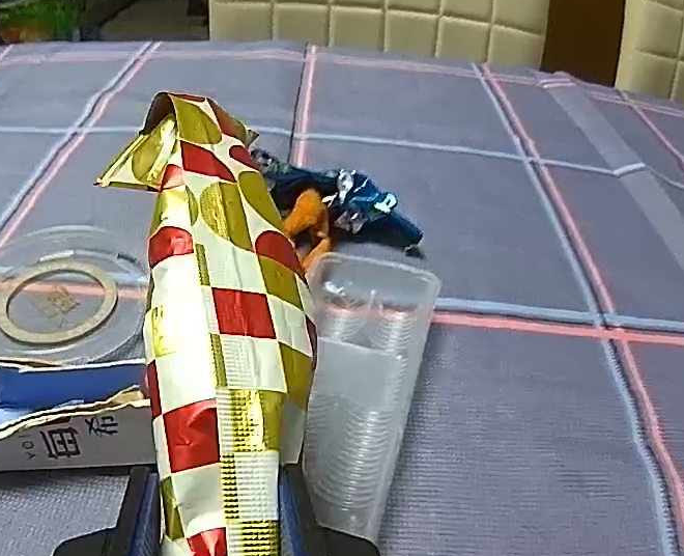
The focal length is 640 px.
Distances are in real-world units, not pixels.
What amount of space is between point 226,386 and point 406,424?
0.126 meters

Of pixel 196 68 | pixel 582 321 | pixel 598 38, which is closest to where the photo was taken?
pixel 582 321

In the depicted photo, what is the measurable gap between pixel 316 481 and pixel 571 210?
24.7 centimetres

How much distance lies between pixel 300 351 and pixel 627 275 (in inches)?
9.93

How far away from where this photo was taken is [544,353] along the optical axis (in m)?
0.267

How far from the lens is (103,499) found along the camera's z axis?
0.189 m

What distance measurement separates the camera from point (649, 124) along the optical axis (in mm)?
514

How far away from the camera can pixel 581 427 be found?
0.236m

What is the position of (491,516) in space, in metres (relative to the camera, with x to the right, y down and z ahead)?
(0.053, 0.078, 0.201)

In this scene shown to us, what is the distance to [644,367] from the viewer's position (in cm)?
26.7

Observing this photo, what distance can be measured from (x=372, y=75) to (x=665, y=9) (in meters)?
0.422

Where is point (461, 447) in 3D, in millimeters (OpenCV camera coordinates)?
(45, 60, 223)

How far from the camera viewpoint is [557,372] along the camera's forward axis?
10.18 inches

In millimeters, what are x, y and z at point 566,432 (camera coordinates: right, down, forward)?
(89, 57, 234)

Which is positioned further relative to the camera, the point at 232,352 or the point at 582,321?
the point at 582,321

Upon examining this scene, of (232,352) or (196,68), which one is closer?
(232,352)

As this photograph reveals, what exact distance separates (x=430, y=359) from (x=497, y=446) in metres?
0.048

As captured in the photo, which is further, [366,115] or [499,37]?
[499,37]

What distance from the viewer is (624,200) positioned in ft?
1.285

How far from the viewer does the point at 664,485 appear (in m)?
0.216

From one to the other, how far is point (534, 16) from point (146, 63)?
445mm

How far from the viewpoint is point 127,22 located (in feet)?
10.632

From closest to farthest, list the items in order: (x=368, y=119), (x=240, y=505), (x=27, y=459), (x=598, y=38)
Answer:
(x=240, y=505)
(x=27, y=459)
(x=368, y=119)
(x=598, y=38)
